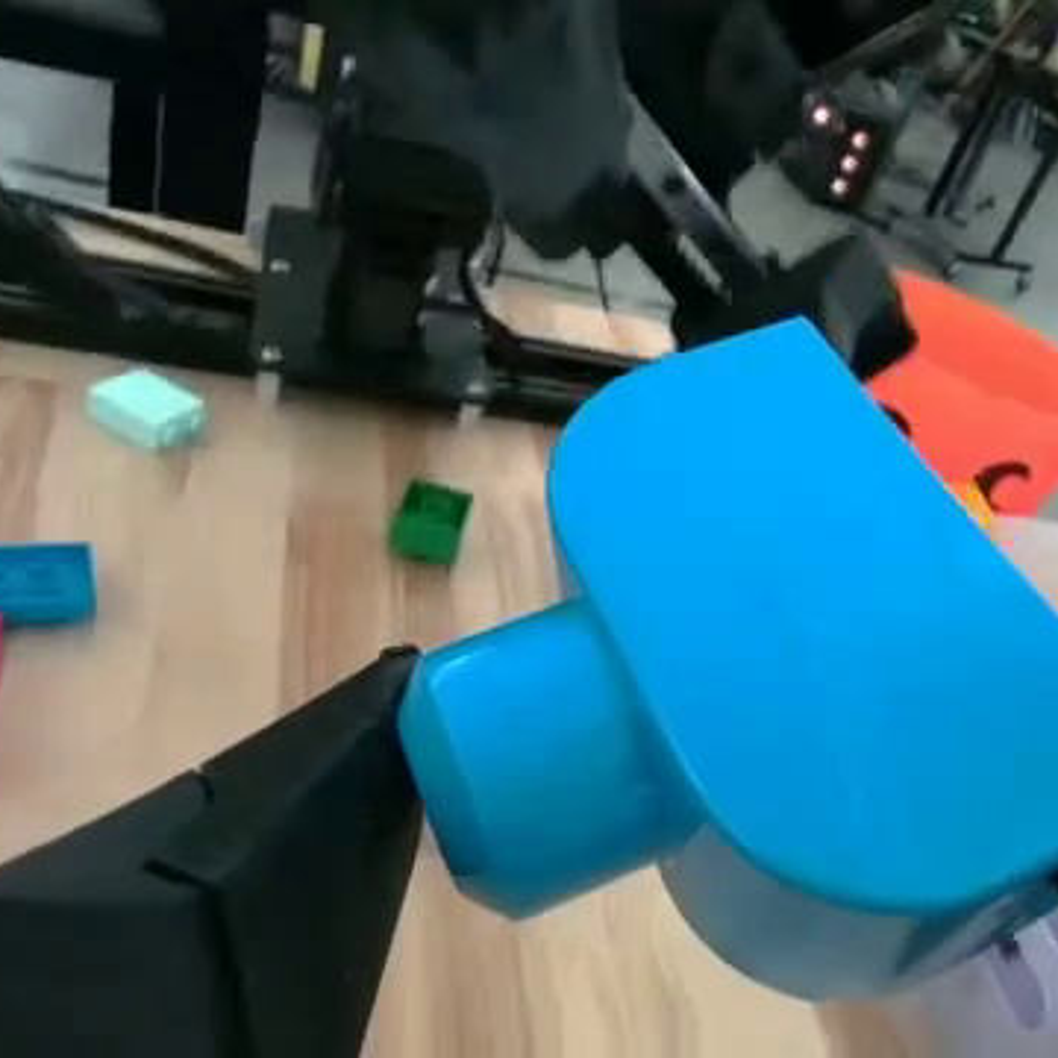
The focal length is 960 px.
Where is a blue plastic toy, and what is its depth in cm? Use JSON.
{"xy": [809, 718], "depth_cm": 7.9}
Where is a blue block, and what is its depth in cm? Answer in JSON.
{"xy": [145, 409], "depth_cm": 43.2}
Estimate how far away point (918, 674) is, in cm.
8.1
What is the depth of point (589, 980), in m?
0.303
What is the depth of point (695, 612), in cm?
8.5
